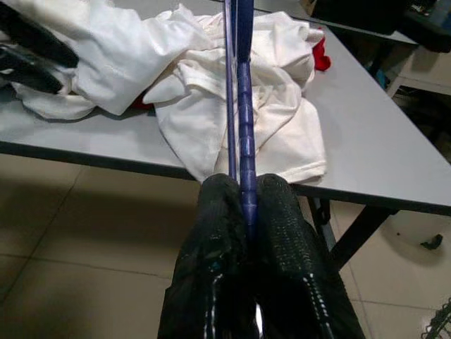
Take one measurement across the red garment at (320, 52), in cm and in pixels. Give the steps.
Physical size ~ 5.8 cm
Edges: (319, 41), (324, 71)
Size in the image = sqrt((324 - 319)**2 + (71 - 41)**2) = 30 px
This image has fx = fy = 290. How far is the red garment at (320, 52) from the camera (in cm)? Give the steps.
Depth = focal length * physical size / size in the image = 290 * 5.8 / 30 = 56.1 cm
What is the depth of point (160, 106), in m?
0.316
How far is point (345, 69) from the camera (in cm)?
58.9
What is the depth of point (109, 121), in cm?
31.5
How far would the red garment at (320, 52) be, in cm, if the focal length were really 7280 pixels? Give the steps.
Depth = focal length * physical size / size in the image = 7280 * 5.8 / 30 = 1407.5 cm
